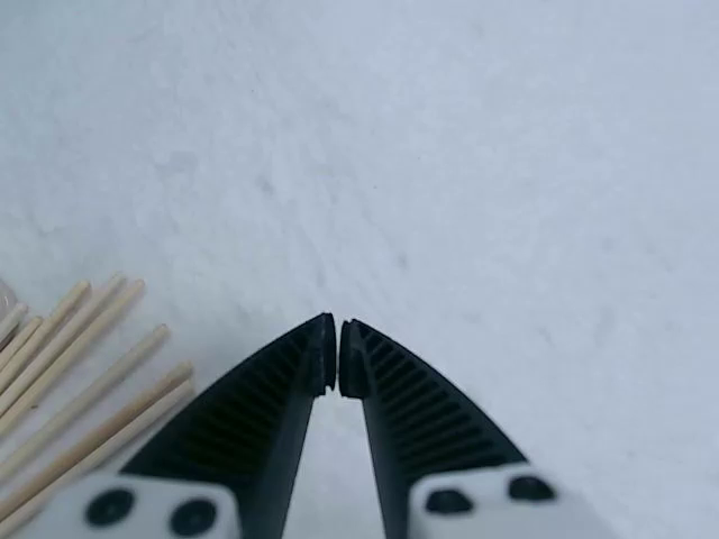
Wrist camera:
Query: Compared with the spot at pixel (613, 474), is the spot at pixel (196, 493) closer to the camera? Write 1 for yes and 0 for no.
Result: 1
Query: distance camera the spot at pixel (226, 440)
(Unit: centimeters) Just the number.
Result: 9.0
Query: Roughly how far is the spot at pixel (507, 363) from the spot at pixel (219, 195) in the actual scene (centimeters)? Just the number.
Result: 14.7
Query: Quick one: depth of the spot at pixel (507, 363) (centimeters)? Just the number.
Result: 20.5
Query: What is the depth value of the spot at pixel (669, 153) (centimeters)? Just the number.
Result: 21.6
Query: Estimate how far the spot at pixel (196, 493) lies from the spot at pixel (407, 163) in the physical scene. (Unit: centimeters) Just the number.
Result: 17.7
